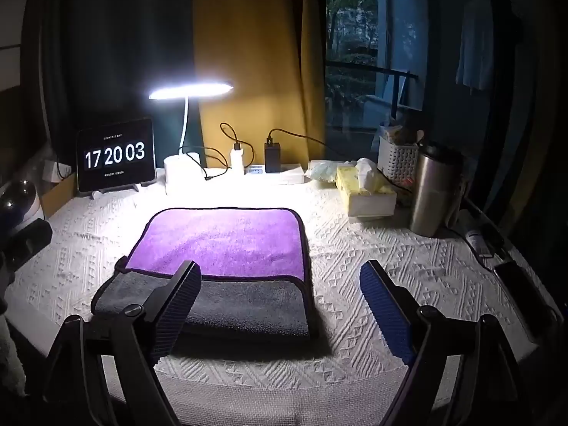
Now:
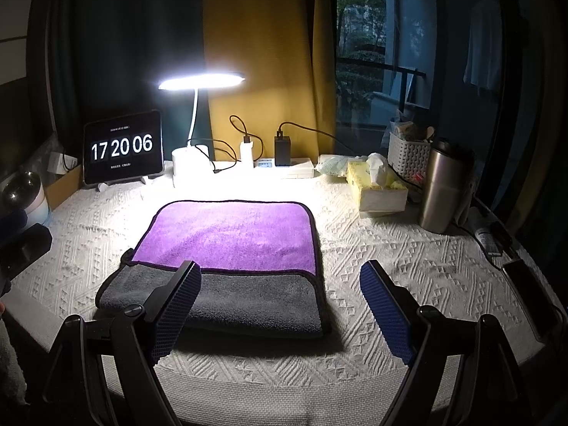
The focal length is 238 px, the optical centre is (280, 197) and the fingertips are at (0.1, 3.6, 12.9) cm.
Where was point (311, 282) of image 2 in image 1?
[299, 288]
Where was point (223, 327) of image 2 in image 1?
[213, 332]
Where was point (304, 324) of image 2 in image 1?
[292, 329]
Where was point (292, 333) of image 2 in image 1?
[280, 338]
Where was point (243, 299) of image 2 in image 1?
[232, 304]
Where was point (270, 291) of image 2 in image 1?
[259, 296]
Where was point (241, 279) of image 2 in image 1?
[231, 285]
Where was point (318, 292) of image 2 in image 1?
[306, 297]
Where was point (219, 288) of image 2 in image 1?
[209, 294]
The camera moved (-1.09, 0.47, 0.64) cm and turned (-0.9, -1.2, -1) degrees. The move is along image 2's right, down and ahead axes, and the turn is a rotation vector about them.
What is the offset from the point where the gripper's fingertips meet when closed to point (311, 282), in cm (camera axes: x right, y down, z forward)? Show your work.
In image 1: (299, 288)
Lens distortion: small
With the camera's turn undone = (299, 288) rotated by (0.9, 1.2, 1) degrees = (302, 284)
Disparity in x = 302 - 311 = -9 px, too small to triangulate
Depth ≈ 28.7 cm
Right of the camera ≈ 4.0 cm
Down from the camera ≈ 10.9 cm
Offset = (right, down, depth) - fingertips = (4.0, 10.9, 28.7) - (0.1, 3.6, 12.9) = (3.9, 7.3, 15.8) cm
Between the fingers? no
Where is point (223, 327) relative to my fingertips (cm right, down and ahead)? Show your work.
In image 1: (213, 332)
Lens distortion: too large to triangulate
Depth ≈ 22.5 cm
Right of the camera ≈ -6.2 cm
Down from the camera ≈ 14.1 cm
Offset = (right, down, depth) - fingertips = (-6.2, 14.1, 22.5) - (0.1, 3.6, 12.9) = (-6.3, 10.5, 9.6) cm
Between the fingers? no
